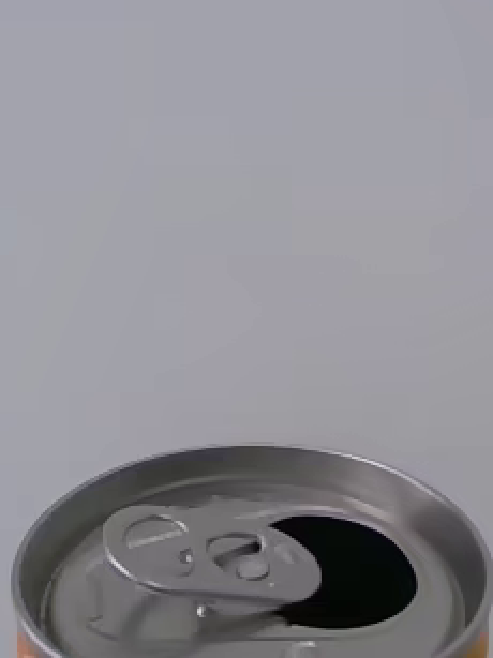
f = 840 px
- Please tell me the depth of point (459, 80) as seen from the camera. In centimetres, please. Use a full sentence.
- Point (459, 80) sits 34.1 centimetres from the camera.
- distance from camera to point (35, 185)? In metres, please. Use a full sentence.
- The distance from the camera to point (35, 185) is 0.442 metres.
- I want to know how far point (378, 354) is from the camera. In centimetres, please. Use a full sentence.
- The z-distance from the camera to point (378, 354) is 36.6 centimetres.
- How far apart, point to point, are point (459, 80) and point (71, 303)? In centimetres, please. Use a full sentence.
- Measured in 3D, the distance from point (459, 80) to point (71, 303) is 21.9 centimetres.
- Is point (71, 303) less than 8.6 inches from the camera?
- No
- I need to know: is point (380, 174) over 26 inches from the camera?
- No
